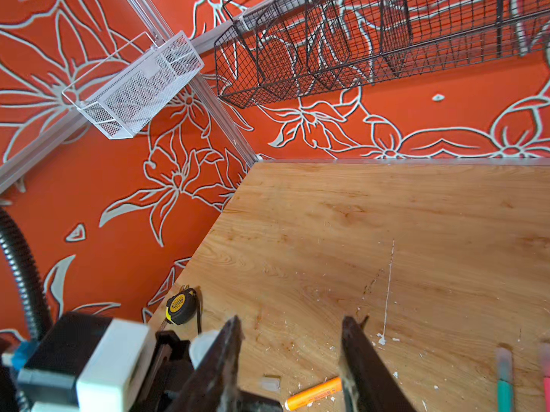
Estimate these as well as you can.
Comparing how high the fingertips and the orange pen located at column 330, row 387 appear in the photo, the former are higher.
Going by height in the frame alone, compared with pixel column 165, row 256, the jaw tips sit lower.
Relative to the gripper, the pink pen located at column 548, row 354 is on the right.
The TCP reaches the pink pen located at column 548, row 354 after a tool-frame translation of 0.314 m right, 0.223 m down and 0.124 m forward.
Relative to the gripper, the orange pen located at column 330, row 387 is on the right.
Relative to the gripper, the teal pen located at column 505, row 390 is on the right.
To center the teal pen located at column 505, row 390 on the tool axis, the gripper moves 0.256 m right and 0.251 m down.
